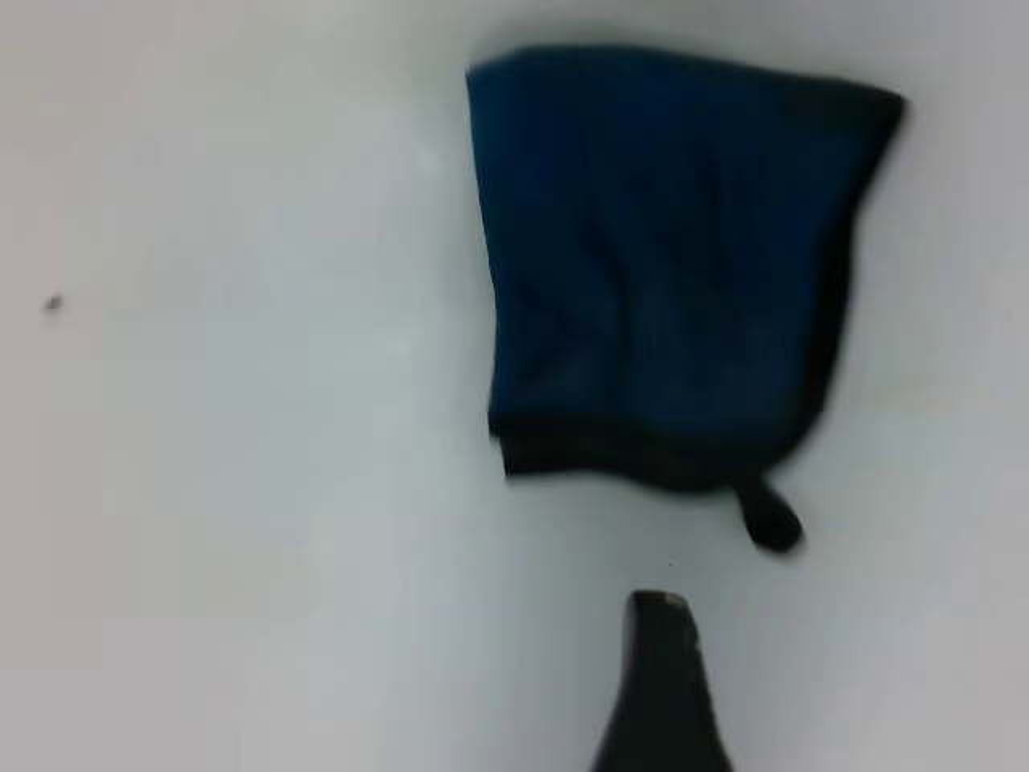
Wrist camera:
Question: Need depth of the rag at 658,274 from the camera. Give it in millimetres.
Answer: 269

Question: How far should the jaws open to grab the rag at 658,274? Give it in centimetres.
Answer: 10.7

